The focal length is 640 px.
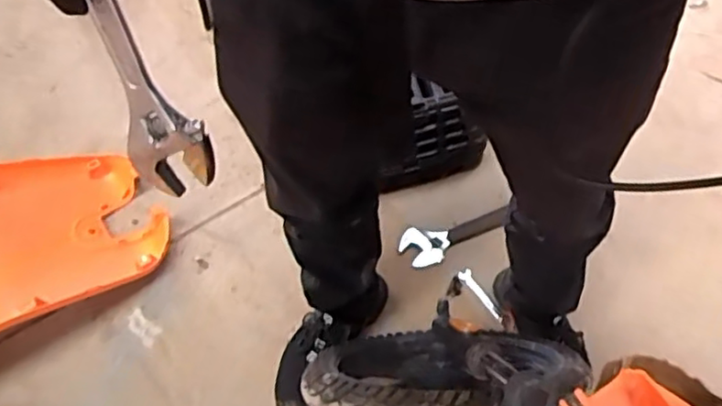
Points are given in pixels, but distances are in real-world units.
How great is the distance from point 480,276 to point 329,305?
320mm

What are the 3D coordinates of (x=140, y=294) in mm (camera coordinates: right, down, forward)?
(-390, 163, 1160)

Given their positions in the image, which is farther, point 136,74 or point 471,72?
point 136,74

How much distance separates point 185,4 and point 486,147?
2.391 ft

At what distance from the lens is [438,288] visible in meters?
1.139

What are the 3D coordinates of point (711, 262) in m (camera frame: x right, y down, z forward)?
(0.637, 0.108, 1.145)

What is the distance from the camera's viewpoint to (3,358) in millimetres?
1135

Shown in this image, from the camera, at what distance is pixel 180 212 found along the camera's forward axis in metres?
1.194

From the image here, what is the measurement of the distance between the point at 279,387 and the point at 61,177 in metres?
0.582

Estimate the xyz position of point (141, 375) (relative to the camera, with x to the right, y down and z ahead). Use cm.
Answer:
(-37.0, 29.2, 110.5)

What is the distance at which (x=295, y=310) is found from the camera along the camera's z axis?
3.710 feet

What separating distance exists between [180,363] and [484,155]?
0.663 metres

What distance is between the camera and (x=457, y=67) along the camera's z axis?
1.548ft

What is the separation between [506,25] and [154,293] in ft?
2.963

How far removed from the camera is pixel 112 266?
3.712 ft

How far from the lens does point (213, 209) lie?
1.214 meters

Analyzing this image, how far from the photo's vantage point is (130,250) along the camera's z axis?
115.4 cm

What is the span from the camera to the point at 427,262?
3.741 ft

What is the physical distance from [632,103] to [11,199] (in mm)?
1085
